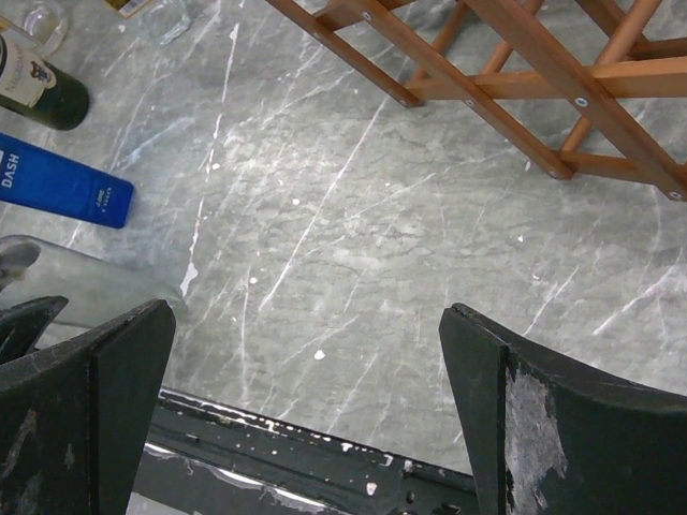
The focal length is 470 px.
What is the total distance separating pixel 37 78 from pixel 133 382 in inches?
22.09

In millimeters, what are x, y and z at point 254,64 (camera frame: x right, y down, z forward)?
(-102, -221, 528)

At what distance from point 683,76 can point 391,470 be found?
363 millimetres

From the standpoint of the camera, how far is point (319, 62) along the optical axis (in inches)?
19.79

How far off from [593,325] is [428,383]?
146mm

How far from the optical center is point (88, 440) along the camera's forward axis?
9.5 cm

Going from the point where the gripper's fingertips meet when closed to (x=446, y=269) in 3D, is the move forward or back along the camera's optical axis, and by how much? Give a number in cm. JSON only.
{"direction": "forward", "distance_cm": 28.6}

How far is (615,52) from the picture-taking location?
266 mm

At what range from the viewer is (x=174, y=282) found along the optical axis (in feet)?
1.712

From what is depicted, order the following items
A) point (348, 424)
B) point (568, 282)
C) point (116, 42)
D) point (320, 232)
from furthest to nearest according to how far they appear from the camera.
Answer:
point (116, 42), point (320, 232), point (348, 424), point (568, 282)

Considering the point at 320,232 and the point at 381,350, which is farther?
the point at 320,232

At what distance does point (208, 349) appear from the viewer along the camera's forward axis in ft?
1.631

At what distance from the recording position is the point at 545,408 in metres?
0.082

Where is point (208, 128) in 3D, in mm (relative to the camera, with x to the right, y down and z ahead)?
(-158, -151, 536)

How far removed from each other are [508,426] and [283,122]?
0.458 m

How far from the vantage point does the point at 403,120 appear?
46.6 centimetres

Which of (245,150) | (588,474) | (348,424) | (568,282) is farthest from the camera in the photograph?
(245,150)

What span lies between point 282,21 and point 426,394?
42.9cm

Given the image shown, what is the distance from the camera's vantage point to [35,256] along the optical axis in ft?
1.237

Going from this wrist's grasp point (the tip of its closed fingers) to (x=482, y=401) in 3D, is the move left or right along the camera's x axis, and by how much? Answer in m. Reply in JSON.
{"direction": "right", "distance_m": 0.045}

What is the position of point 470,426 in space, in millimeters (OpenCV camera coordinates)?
(33, 44, 123)

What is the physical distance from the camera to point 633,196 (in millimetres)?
397

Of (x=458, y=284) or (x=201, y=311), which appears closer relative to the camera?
(x=458, y=284)

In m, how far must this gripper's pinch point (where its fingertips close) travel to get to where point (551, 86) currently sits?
0.238

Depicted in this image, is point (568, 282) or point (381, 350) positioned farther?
point (381, 350)

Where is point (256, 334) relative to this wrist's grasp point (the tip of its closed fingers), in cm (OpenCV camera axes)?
(-8.0, 6.2, 33.4)

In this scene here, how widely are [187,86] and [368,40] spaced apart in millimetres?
226
